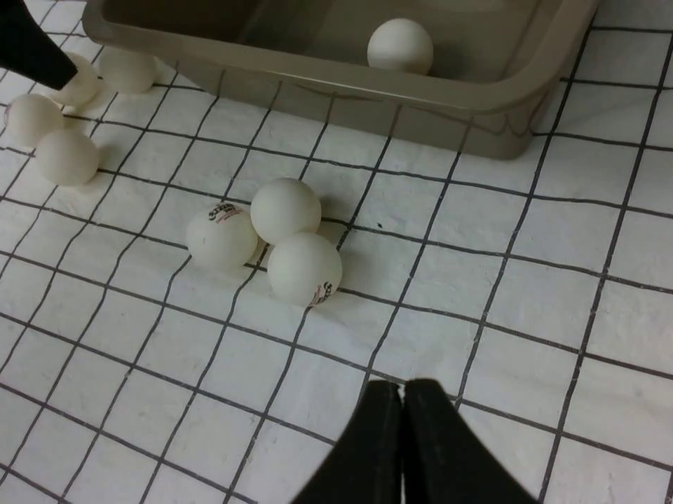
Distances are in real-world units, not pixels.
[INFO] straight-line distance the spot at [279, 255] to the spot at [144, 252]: 0.12 meters
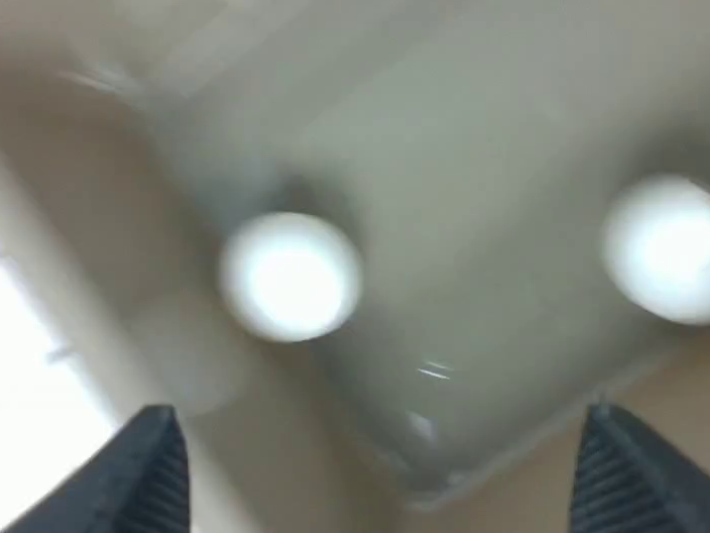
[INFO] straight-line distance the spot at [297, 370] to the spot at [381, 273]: 0.04 meters
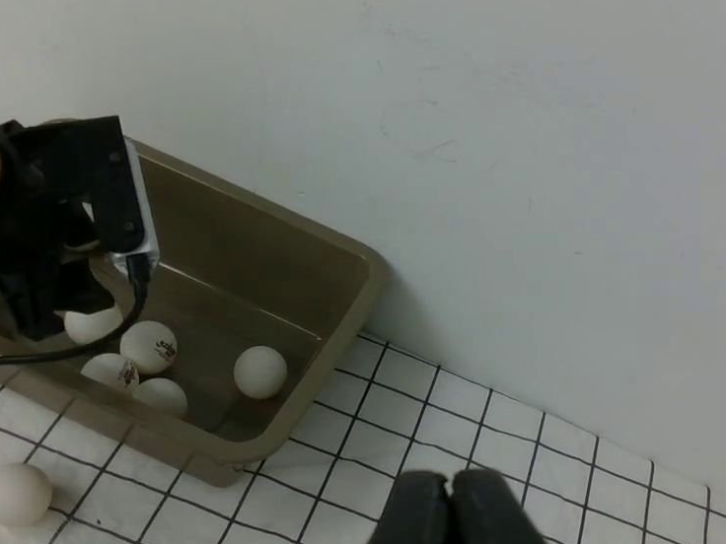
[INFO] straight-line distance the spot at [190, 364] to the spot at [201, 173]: 0.15 meters
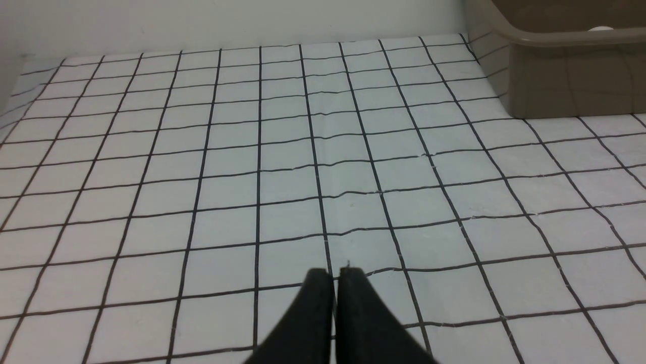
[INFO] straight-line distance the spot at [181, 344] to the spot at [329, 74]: 0.33 meters
